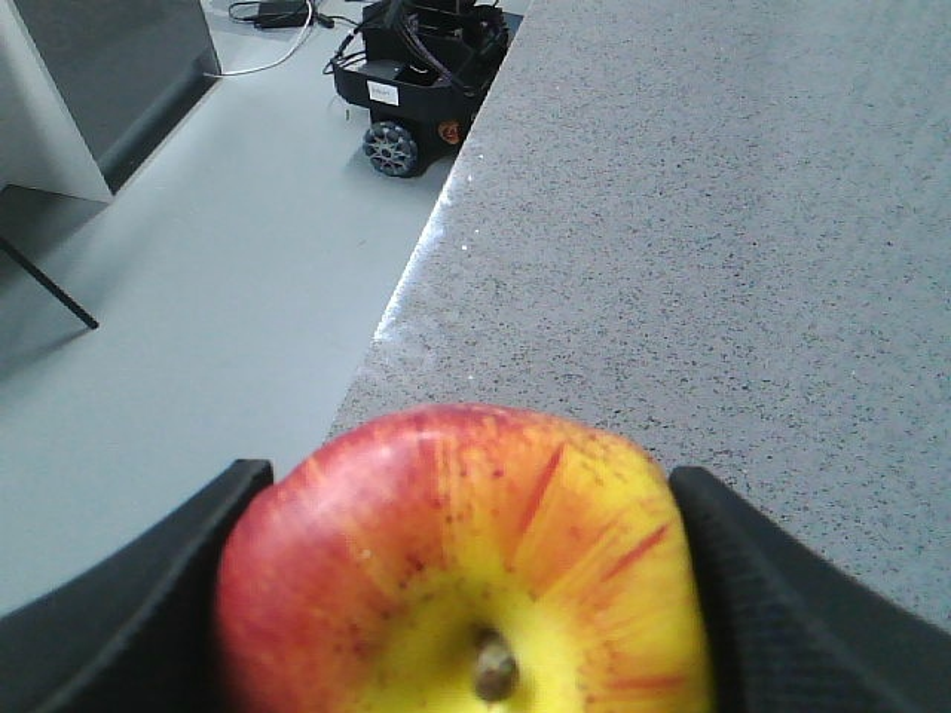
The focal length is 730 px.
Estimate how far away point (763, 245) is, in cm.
58.4
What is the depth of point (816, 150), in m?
0.660
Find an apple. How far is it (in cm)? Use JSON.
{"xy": [464, 557], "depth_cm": 8.9}
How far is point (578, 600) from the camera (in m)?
0.087
